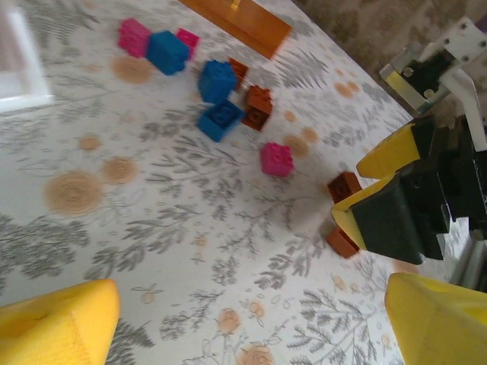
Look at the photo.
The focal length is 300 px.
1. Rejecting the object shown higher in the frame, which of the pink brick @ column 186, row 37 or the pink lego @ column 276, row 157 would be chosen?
the pink lego
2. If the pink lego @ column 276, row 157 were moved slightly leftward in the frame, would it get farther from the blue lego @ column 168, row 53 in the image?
no
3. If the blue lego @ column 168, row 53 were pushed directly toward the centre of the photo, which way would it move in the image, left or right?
right
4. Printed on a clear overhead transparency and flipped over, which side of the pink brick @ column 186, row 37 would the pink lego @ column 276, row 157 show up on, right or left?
left
